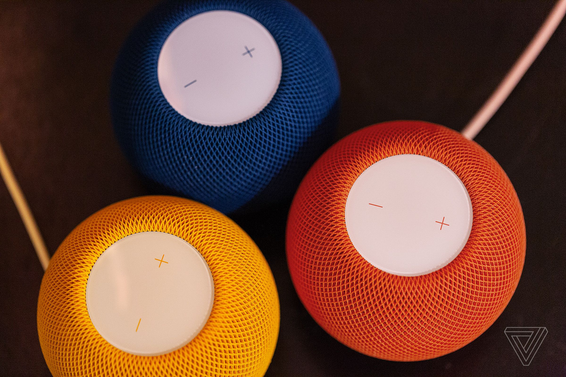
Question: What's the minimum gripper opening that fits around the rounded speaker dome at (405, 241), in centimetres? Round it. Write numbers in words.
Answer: ten centimetres

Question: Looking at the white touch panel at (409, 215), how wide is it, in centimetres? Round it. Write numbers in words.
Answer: five centimetres

